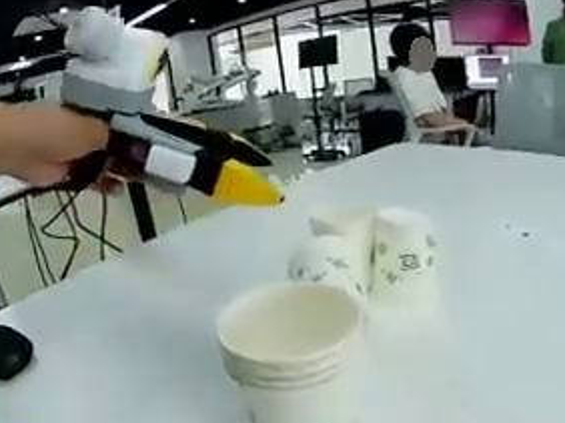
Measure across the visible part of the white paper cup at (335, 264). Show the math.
Physical span ≈ 6.7 cm
Opposite edges: (294, 252), (367, 274)
Span in the image = sqrt((367 - 294)^2 + (274 - 252)^2) = 76 px
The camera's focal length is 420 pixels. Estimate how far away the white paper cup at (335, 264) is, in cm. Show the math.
Distance = focal length * physical span / span in the image = 420 * 6.7 / 76 = 37.0 cm
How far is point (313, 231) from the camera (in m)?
0.402
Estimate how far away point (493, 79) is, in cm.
249.2
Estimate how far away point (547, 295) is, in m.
0.352
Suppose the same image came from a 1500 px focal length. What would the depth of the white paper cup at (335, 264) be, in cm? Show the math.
Distance = focal length * physical span / span in the image = 1500 * 6.7 / 76 = 132.2 cm
